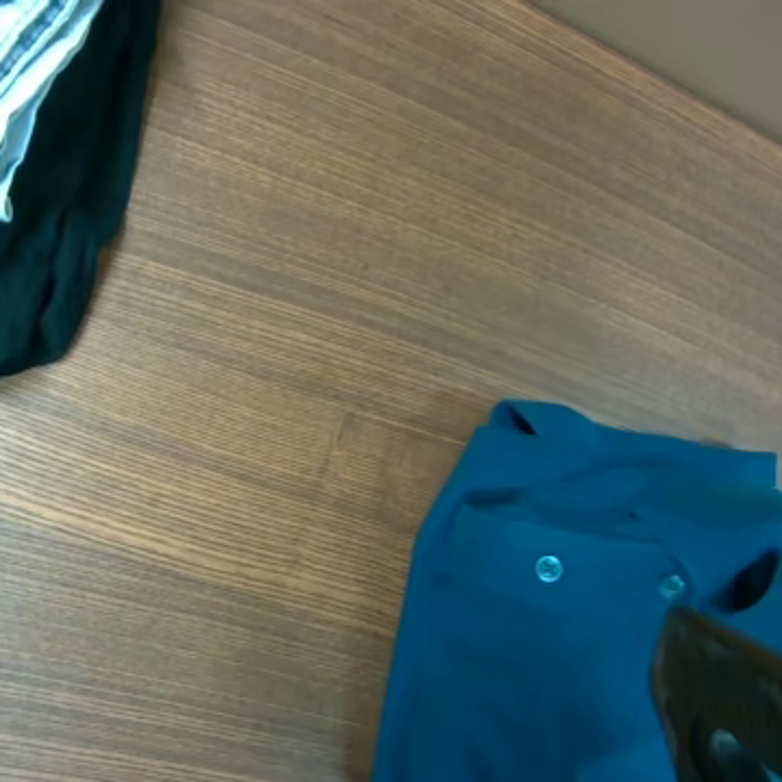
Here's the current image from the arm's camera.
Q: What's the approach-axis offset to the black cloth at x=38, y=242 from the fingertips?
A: 9.3 inches
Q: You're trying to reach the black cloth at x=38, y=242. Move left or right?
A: left
